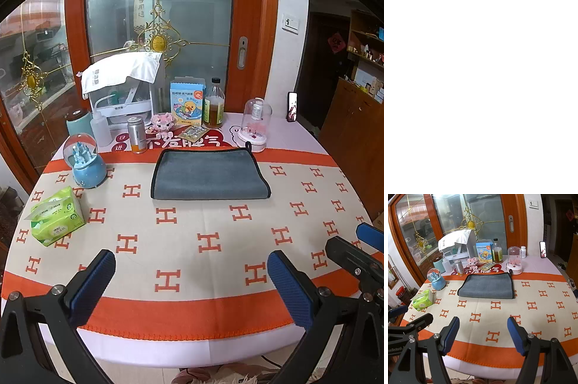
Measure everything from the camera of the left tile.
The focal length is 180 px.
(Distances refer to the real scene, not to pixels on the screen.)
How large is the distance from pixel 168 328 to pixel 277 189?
0.432 m

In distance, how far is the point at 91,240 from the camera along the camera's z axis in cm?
35.5

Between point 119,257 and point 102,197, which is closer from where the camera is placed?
point 119,257

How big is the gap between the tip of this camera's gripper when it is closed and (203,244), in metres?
0.245

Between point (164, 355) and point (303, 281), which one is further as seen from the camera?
point (164, 355)

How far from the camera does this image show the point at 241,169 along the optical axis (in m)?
0.497

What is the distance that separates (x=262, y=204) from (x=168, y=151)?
308 mm

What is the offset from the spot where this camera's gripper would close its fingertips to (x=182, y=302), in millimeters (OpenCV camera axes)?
(-14, 157, 154)

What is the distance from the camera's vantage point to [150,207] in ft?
1.379

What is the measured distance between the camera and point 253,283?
0.306 meters

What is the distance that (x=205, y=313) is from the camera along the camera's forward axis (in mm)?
270

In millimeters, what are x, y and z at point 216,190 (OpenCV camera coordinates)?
(58, -3, 429)

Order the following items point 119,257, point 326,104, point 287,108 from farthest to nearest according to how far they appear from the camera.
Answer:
point 326,104
point 287,108
point 119,257

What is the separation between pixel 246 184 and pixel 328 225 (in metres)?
0.269

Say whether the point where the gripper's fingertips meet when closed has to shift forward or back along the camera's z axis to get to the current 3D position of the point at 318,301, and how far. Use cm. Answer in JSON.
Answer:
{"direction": "back", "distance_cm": 7.2}

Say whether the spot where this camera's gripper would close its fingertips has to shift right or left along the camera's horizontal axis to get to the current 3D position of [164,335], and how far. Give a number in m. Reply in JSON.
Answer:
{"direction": "left", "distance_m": 0.044}

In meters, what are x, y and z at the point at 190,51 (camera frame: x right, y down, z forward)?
(-0.004, -0.594, 0.601)

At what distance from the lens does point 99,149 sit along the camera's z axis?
585 millimetres

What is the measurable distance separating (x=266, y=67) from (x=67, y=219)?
0.915 meters

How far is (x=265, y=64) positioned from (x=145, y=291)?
91.6 centimetres

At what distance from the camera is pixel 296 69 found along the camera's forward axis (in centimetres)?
61.1

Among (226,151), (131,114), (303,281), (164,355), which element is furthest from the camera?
(131,114)

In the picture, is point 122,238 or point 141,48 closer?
point 122,238

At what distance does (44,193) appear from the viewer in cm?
43.9

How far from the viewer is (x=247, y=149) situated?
520 mm

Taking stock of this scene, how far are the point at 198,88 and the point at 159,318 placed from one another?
2.201 feet

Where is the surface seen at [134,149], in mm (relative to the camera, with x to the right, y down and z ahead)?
(-180, -137, 544)
